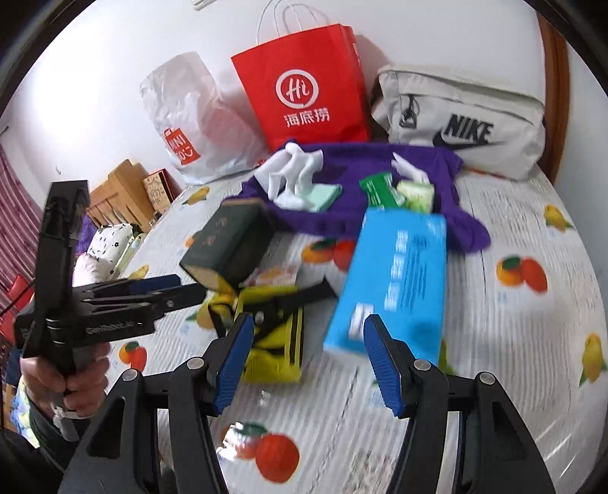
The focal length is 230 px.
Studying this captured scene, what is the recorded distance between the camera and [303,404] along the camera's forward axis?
0.185m

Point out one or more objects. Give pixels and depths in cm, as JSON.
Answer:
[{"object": "red paper bag", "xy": [304, 84], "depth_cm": 35.1}, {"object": "light green tissue pack", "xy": [416, 194], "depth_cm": 28.0}, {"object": "grey Nike bag", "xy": [464, 122], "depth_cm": 27.5}, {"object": "blue tissue pack", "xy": [399, 277], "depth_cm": 17.8}, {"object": "white plastic bag", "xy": [190, 122], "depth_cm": 37.7}]

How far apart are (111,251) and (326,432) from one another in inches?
52.17

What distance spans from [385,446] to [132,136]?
1.139 metres

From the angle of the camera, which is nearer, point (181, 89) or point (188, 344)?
point (188, 344)

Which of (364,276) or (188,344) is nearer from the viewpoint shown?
(364,276)

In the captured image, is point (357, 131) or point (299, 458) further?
point (357, 131)

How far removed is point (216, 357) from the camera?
8.0 cm

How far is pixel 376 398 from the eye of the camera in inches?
6.79

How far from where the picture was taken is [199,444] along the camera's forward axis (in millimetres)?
41

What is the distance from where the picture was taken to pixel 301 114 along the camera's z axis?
0.407 meters

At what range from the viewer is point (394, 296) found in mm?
170

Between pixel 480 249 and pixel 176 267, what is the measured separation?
0.463 meters

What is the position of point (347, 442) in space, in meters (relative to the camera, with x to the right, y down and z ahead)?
(0.033, 0.157, 0.153)

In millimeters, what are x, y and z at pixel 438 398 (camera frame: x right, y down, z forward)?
(41, 45, 56)

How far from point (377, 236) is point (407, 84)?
1.018ft

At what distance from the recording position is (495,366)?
0.150 metres

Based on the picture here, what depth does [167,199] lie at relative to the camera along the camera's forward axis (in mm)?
817
